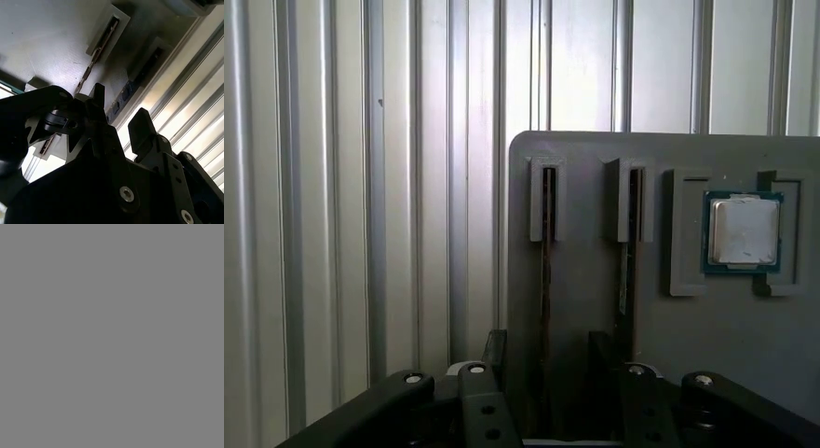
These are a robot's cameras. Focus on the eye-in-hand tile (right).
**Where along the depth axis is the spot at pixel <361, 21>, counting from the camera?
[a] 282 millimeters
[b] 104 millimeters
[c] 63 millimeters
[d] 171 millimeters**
d

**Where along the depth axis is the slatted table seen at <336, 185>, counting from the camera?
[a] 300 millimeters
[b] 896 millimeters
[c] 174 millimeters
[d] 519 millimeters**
c

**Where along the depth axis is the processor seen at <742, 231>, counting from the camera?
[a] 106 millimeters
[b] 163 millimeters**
b

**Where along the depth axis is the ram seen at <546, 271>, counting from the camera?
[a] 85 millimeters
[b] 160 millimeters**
b

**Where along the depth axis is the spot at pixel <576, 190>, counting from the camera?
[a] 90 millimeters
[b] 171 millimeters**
b

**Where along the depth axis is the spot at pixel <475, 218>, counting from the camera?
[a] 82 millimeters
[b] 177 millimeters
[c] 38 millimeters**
b

